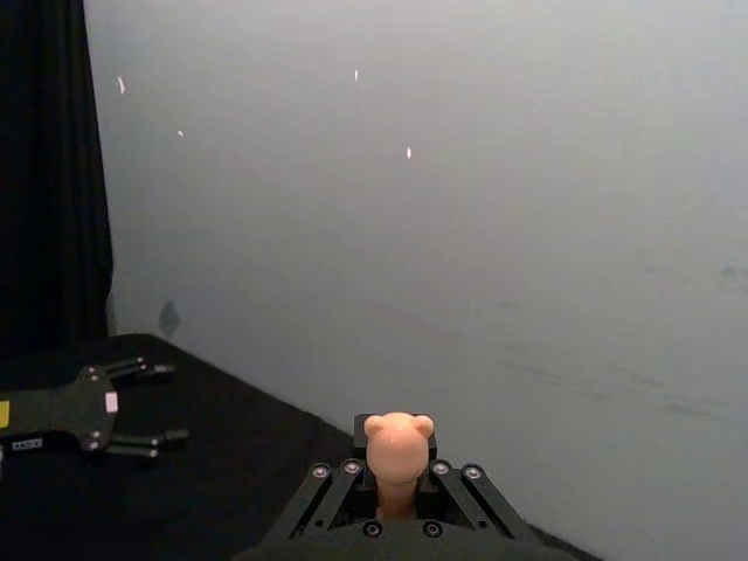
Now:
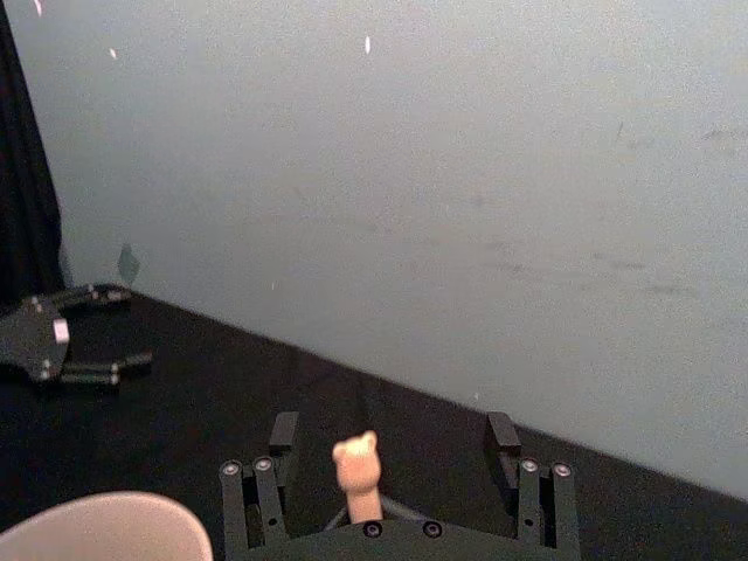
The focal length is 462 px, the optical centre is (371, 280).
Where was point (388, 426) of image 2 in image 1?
hidden
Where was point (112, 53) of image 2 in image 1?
[180, 133]
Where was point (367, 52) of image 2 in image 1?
[408, 159]
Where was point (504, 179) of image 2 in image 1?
[529, 287]
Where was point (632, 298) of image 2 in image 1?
[650, 413]
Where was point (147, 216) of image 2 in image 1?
[193, 278]
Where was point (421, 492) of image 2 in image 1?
out of view
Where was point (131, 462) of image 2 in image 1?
[161, 530]
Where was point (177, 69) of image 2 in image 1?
[234, 153]
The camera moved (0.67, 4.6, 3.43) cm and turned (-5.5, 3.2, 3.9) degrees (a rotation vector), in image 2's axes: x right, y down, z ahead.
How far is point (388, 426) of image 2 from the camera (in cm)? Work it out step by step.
Match in image 1: hidden, so can't triangulate
Depth by eye ≈ 45.7 cm
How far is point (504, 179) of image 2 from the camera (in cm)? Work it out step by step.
Match in image 1: (529, 287)
Lens distortion: small
With the camera's turn undone = (529, 287) rotated by (5.5, -3.2, -3.9) degrees = (500, 233)
Parallax in y = 233 - 179 = 54 px
Pixels from centre = 233 - 280 = -47 px
Depth = (focal length × move down - pixels from centre × move ahead) / parallax = (462 × 4.6 - (-47) × 3.43) / 54 = (2125.2 - (-161.21)) / 54 = 2286.41 / 54 = 42.3 cm
